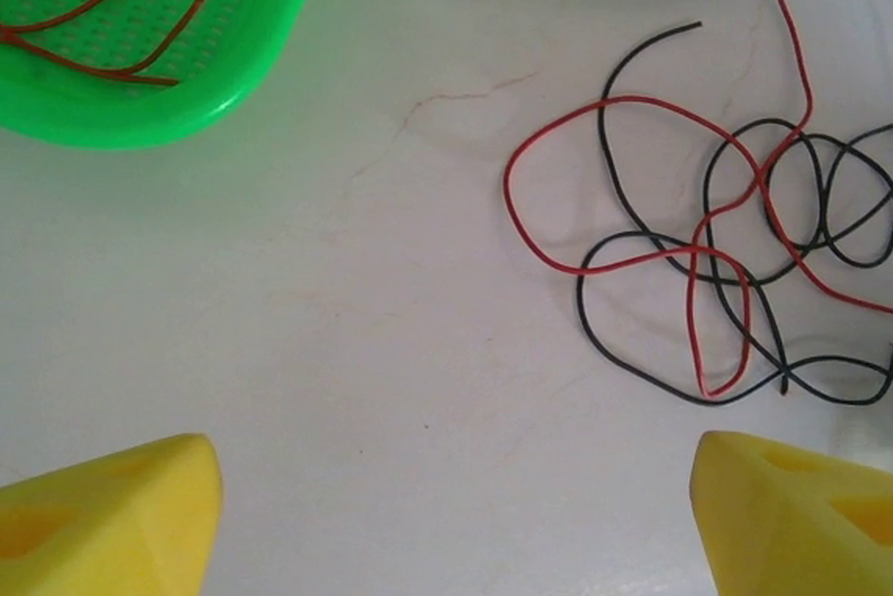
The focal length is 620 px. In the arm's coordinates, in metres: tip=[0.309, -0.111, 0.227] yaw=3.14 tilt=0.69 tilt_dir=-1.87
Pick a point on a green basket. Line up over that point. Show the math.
Green basket: at (227, 49)
Going straight down, the gripper lands at: (353, 397)
Gap right in the picture ≈ -0.054 m
Gap up in the picture ≈ 0.126 m
Picture right, in the arm's axes = (cos(yaw), sin(yaw)) = (cos(3.14), sin(3.14)) = (-1.000, 0.002)
Picture up, in the arm's axes = (-sin(yaw), cos(yaw)) = (-0.002, -1.000)
Move = gap right * picture right + gap up * picture up = -0.054 * (-1.000, 0.002) + 0.126 * (-0.002, -1.000) = (0.054, -0.126) m
Target = tip + move = (0.309, -0.111) + (0.054, -0.126) = (0.363, -0.237) m
Length of the move = sqrt(0.054^2 + (-0.126)^2) = 0.137 m
Lined up before the move (within 0.02 m)? 0.137 >= 0.02, so no
